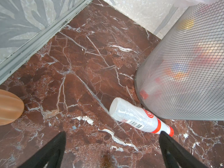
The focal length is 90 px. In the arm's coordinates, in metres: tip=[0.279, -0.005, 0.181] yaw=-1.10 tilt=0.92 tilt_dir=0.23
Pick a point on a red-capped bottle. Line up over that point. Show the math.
Red-capped bottle: at (136, 116)
Going straight down, the gripper lands at: (91, 132)
Offset right in the image ≈ 0.105 m
Offset up in the image ≈ 0.033 m
Image right, in the arm's axes = (cos(yaw), sin(yaw)) = (cos(-1.10), sin(-1.10)) = (0.454, -0.891)
Image up, in the arm's axes = (-sin(yaw), cos(yaw)) = (0.891, 0.454)
Move = offset right × image right + offset up × image up = 0.105 × (0.454, -0.891) + 0.033 × (0.891, 0.454) = (0.077, -0.079) m
Target = tip + move = (0.279, -0.005) + (0.077, -0.079) = (0.356, -0.084) m
Distance to move = √(0.077² + (-0.079)²) = 0.110 m
Lined up to begin with (within 0.02 m)? 0.110 ≥ 0.02, so no
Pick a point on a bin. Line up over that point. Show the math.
Bin: at (196, 65)
Going straight down, the gripper lands at: (91, 132)
Offset right in the image ≈ 0.137 m
Offset up in the image ≈ 0.093 m
Image right, in the arm's axes = (cos(yaw), sin(yaw)) = (cos(-1.10), sin(-1.10)) = (0.454, -0.891)
Image up, in the arm's axes = (-sin(yaw), cos(yaw)) = (0.891, 0.454)
Move = offset right × image right + offset up × image up = 0.137 × (0.454, -0.891) + 0.093 × (0.891, 0.454) = (0.145, -0.080) m
Target = tip + move = (0.279, -0.005) + (0.145, -0.080) = (0.424, -0.085) m
Distance to move = √(0.145² + (-0.080)²) = 0.166 m
Lined up to begin with (within 0.02 m)? 0.166 ≥ 0.02, so no
